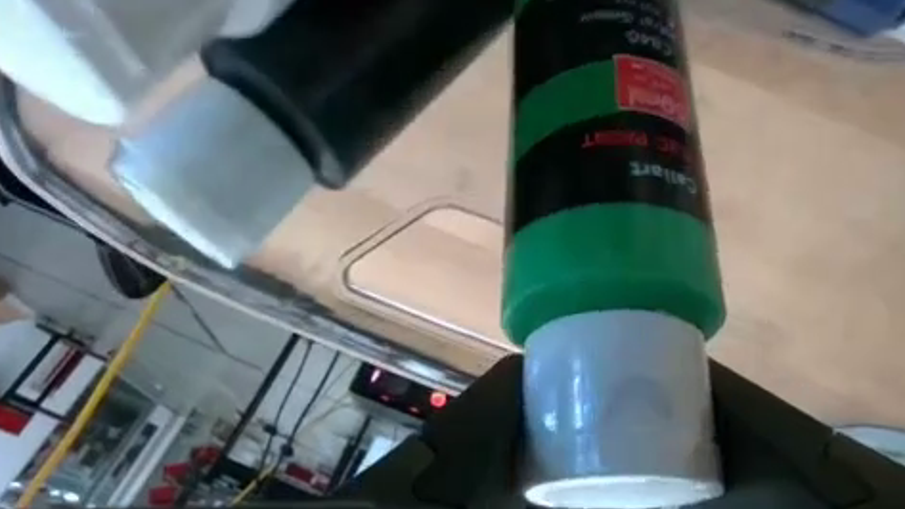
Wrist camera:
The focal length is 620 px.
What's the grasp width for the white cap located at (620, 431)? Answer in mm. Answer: Roughly 25 millimeters.
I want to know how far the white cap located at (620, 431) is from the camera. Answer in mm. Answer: Roughly 76 millimeters.
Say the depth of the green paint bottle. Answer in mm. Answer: Roughly 83 millimeters.
